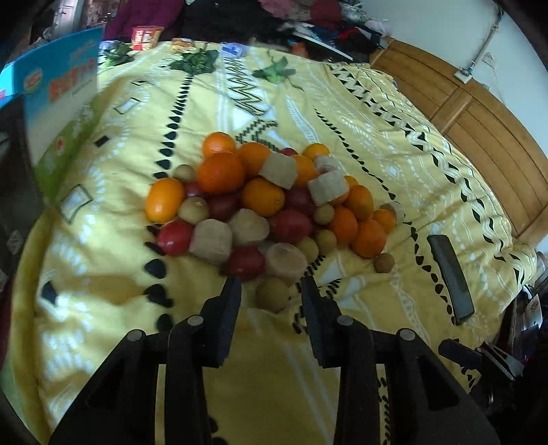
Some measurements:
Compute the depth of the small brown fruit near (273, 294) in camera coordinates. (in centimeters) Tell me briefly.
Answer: 14.3 cm or so.
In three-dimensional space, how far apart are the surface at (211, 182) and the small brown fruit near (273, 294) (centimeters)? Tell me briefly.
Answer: My estimate is 9.9 cm.
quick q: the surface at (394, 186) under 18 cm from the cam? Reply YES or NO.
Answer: NO
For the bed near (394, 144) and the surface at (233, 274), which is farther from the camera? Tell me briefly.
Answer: The bed near (394, 144) sits farther back.
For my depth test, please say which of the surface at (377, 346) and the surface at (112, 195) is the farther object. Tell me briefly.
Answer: The surface at (112, 195) lies farther out.
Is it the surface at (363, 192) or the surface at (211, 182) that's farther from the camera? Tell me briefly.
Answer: The surface at (363, 192) lies farther out.
